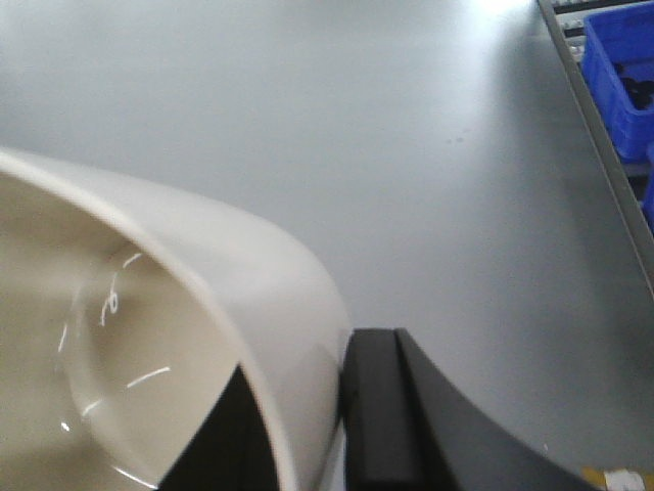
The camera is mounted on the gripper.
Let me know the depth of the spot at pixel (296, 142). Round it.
Somewhere near 115 centimeters.
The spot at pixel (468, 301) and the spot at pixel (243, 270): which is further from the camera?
The spot at pixel (468, 301).
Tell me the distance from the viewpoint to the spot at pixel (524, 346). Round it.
I'd estimate 152 centimeters.
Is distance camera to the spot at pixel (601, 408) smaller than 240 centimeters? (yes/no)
Yes
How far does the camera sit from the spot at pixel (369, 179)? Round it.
The spot at pixel (369, 179) sits about 114 centimeters away.
